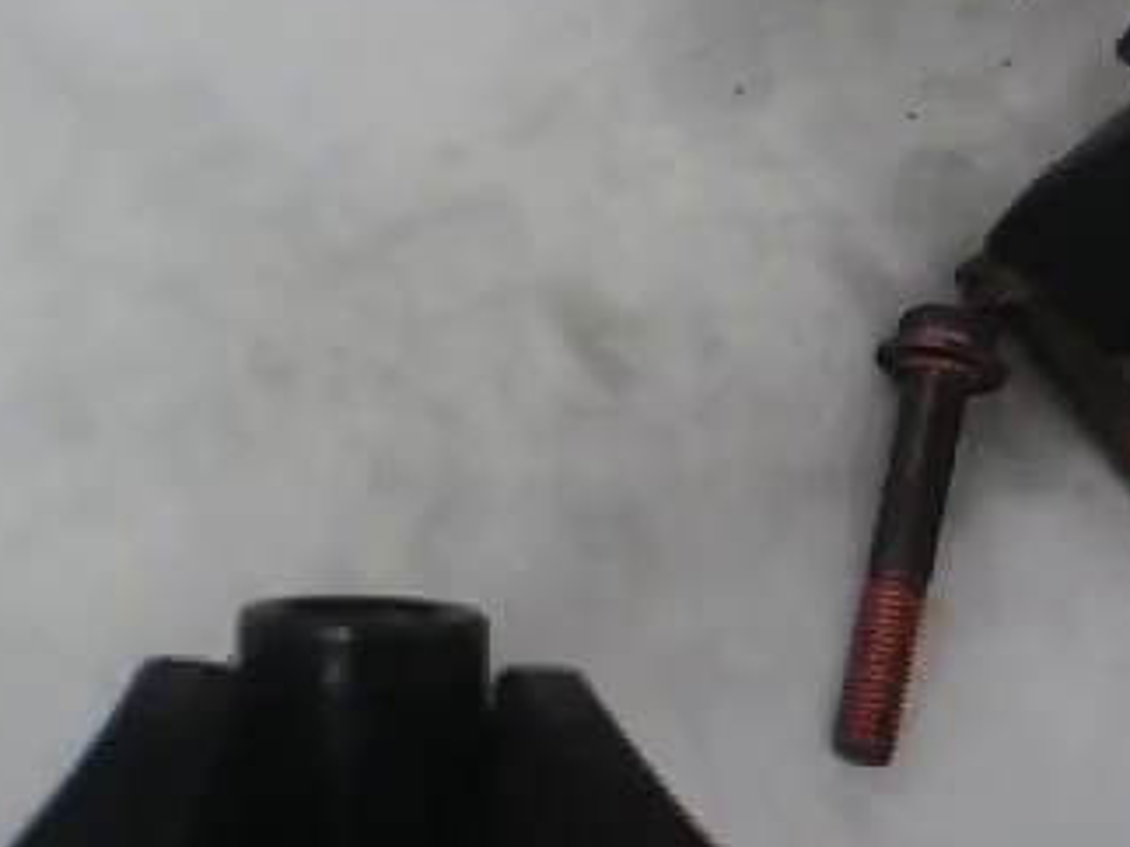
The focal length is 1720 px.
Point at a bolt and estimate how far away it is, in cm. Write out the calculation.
Location: (942, 358)
Endpoints: (898, 744), (949, 306)
Size in pixels = √((949 - 898)² + (744 - 306)²) = 441 px
Actual size ≈ 7.0 cm
Distance = focal length × actual size / size in pixels = 1720 × 7.0 / 441 = 27.3 cm
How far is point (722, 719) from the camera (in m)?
0.27
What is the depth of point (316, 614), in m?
0.11
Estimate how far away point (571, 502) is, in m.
0.28
